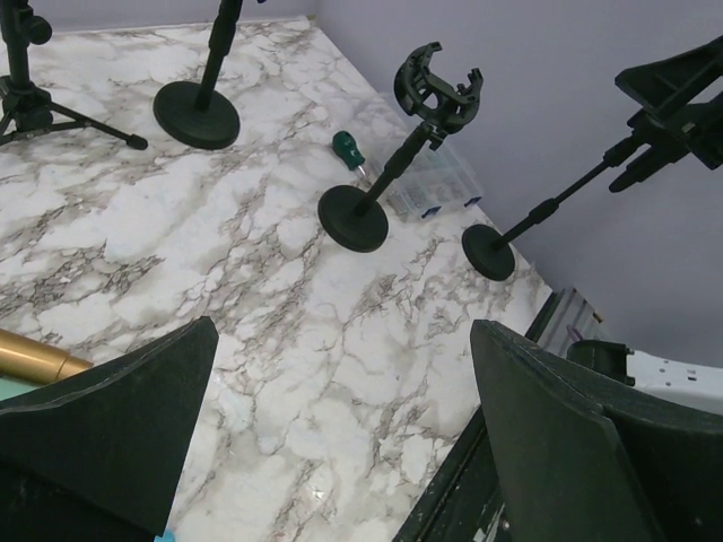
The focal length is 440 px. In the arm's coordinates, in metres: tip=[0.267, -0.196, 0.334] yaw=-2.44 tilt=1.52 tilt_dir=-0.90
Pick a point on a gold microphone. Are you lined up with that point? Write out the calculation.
Gold microphone: pixel (34, 359)
Spot straight below the gripper: (179, 492)
Error right in the image ≈ -0.134 m
Error up in the image ≈ 0.078 m
Image right, in the arm's axes = (cos(yaw), sin(yaw)) = (cos(-2.44), sin(-2.44)) = (-0.764, -0.645)
Image up, in the arm's axes = (-sin(yaw), cos(yaw)) = (0.645, -0.764)
Move = error right · image right + error up · image up = -0.134 · (-0.764, -0.645) + 0.078 · (0.645, -0.764) = (0.153, 0.027) m
New position = tip + move = (0.267, -0.196) + (0.153, 0.027) = (0.420, -0.169) m
Distance to move = √(0.153² + 0.027²) = 0.155 m
Lined up (within 0.02 m)? 0.155 ≥ 0.02, so no
